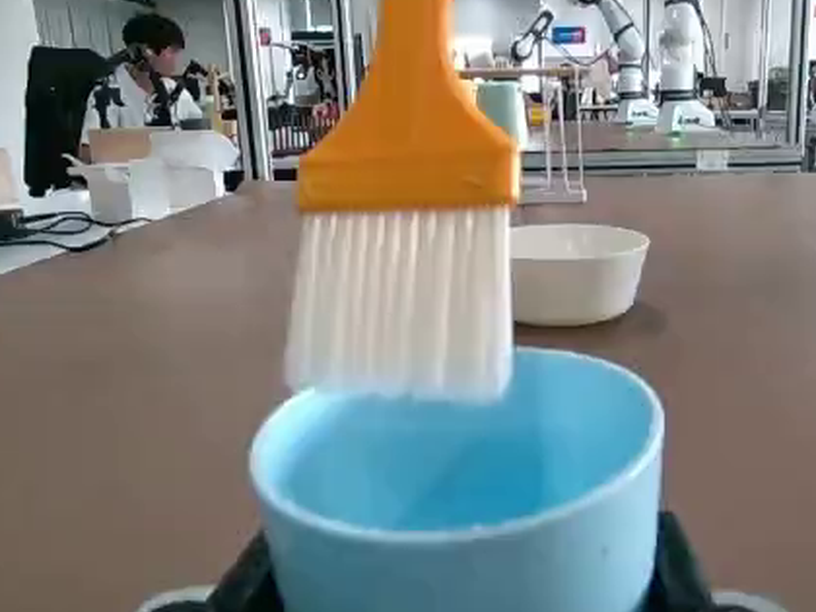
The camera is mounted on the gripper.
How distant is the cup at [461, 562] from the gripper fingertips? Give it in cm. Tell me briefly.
5.8 cm, roughly.
